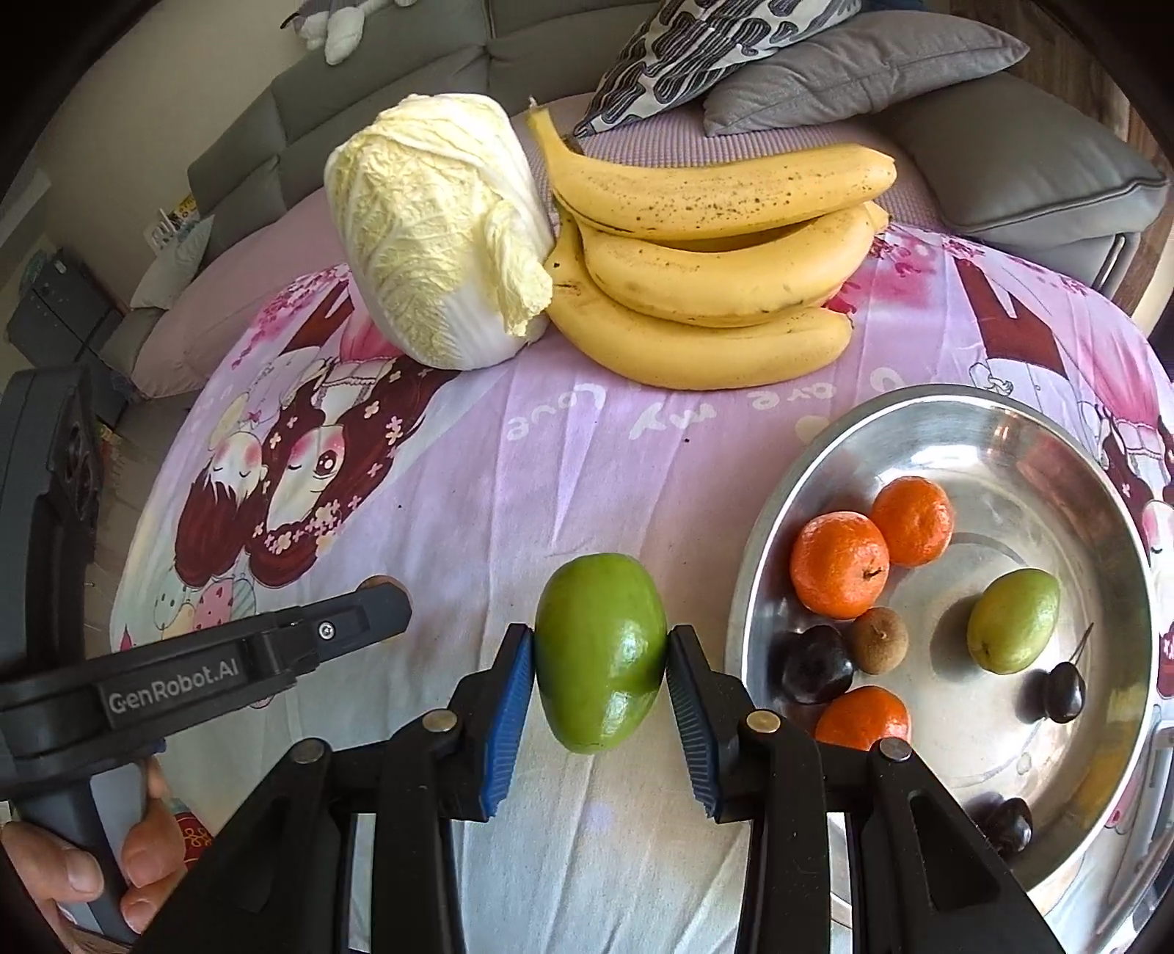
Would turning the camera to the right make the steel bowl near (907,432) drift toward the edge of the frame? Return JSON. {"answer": "no"}
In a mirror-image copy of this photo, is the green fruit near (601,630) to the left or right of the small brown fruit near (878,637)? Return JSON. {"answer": "right"}
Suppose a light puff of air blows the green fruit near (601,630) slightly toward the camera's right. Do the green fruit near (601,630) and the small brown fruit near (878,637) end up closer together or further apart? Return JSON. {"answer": "closer together"}
